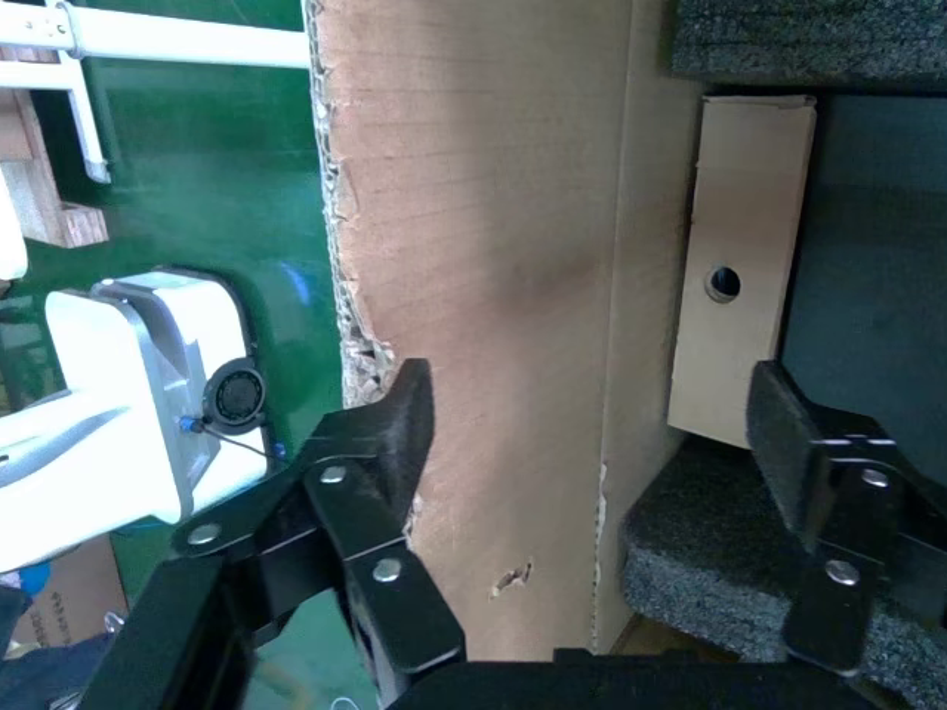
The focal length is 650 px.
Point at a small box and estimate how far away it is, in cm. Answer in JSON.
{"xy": [743, 252], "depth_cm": 31.6}
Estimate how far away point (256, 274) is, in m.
1.662
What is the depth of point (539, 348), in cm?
23.4
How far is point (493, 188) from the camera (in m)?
0.191
